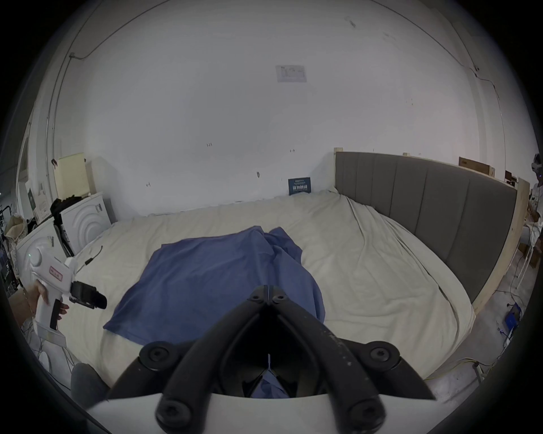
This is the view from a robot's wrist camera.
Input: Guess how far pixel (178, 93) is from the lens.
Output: 86.3 cm.
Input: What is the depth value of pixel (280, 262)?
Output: 43.4 cm.
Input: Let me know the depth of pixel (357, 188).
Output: 80.9 cm.
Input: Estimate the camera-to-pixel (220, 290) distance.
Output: 38.0 cm.
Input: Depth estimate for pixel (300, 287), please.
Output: 34.8 cm.
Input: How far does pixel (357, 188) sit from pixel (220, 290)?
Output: 83.0 cm.
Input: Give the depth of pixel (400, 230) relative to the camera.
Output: 46.2 cm.
